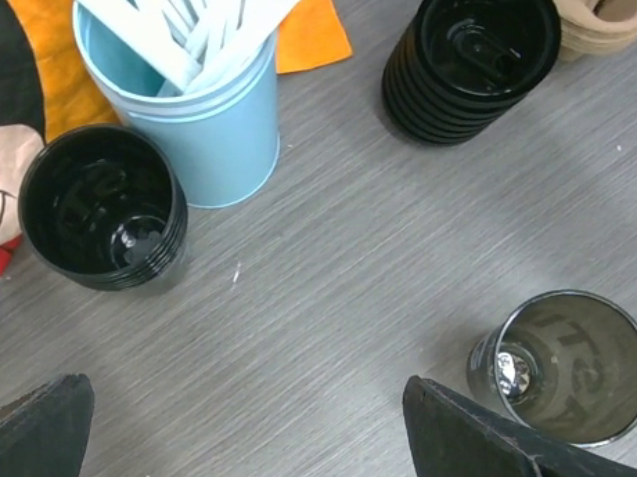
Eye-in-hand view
### Of left or right, which half of the picture lacks the blue cup at (216, 134)?
right

### Suppose the wrist-camera picture is spun 180 degrees. Of the black cup at (471, 54) or the blue cup at (216, 134), which ends up closer to the image's top?
the blue cup

### In this photo, which way should my eyes move to go from the black cup at (471, 54) to the blue cup at (216, 134), right or left?
left

### The black cup at (471, 54) sits toward which compass direction, west or east, if this photo was taken with the camera level and looking north?
east

